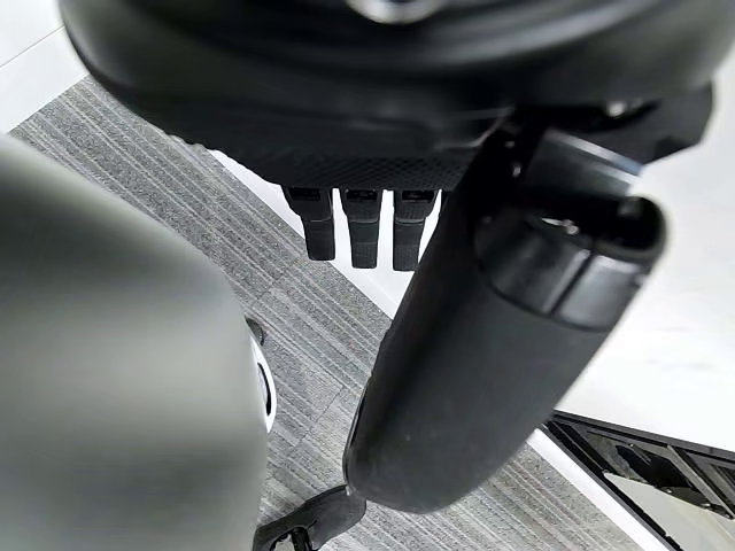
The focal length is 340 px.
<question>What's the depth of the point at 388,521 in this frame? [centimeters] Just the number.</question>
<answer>59.4</answer>
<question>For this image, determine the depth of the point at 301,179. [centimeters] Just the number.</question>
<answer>8.5</answer>
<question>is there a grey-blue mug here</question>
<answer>no</answer>
